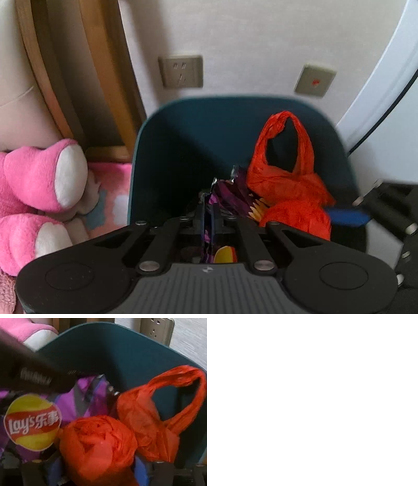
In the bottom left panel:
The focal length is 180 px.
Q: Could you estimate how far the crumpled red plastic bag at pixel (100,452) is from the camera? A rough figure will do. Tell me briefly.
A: Approximately 5 inches.
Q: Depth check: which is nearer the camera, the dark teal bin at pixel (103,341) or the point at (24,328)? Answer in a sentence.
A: I'd say the dark teal bin at pixel (103,341).
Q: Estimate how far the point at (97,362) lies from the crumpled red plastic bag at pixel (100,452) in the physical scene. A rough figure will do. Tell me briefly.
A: Best guess: 8 inches.
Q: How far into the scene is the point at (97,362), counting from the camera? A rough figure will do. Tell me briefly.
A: Roughly 11 inches from the viewpoint.
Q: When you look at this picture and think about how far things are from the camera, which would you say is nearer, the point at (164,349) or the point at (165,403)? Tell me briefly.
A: The point at (164,349), I think.
